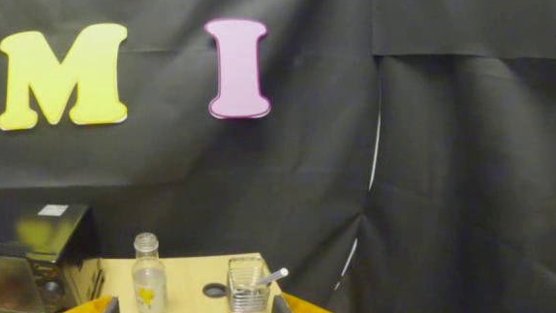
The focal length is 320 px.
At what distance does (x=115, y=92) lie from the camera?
675mm

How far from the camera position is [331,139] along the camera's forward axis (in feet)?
3.023

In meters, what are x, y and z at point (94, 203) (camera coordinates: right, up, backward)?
(-0.464, -0.132, -0.677)

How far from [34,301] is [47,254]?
0.375 ft

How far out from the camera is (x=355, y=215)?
101.4 cm

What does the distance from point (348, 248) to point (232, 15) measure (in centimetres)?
91.2

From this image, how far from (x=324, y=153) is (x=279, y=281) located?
490 millimetres

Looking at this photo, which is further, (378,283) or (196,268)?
(378,283)

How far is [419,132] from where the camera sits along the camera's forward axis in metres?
0.828

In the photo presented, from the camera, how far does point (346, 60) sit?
0.906m

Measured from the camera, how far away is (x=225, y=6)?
2.458 feet

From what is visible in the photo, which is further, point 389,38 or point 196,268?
point 389,38

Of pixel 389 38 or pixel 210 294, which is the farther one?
pixel 389 38

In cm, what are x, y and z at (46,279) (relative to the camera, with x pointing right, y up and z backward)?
(-32.5, -20.4, -32.0)

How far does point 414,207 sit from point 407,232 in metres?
0.086

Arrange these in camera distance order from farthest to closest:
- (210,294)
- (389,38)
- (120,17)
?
(389,38)
(120,17)
(210,294)

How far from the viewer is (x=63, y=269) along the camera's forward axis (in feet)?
1.092

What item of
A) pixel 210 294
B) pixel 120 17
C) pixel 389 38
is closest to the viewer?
pixel 210 294

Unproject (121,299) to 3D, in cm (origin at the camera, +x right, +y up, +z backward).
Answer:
(-30.0, -33.1, -50.0)

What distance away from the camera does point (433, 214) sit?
78.1 cm

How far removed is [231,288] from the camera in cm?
52.4

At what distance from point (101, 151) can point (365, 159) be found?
2.586 ft

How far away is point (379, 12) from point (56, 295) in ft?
3.811
